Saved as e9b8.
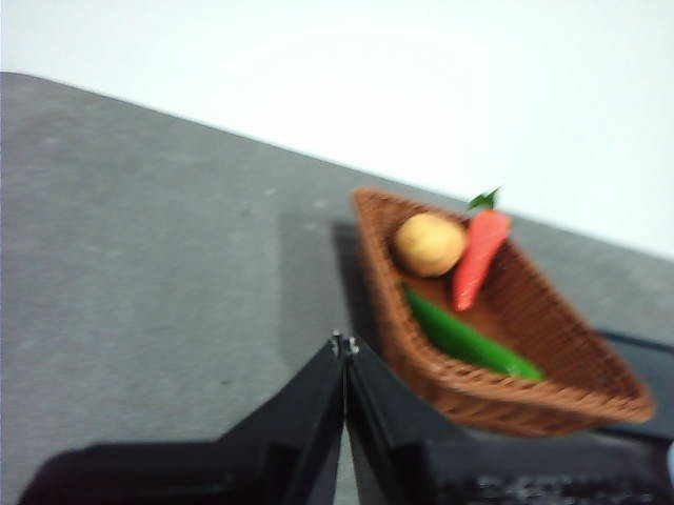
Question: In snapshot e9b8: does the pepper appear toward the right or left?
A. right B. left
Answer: A

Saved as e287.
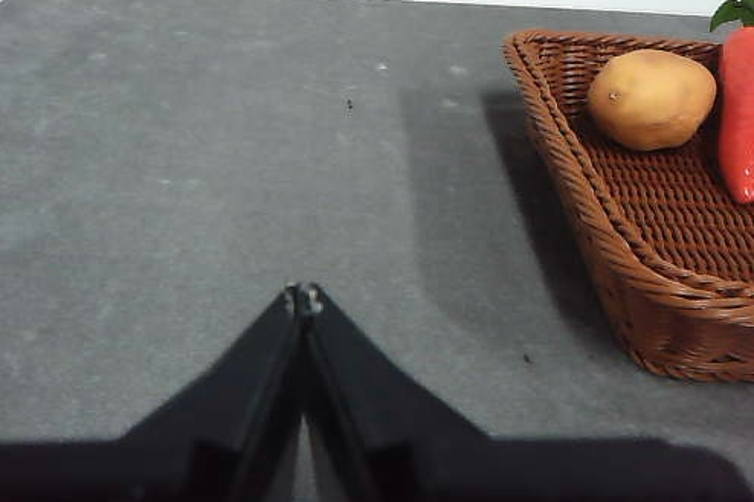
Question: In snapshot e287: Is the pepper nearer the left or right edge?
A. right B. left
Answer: A

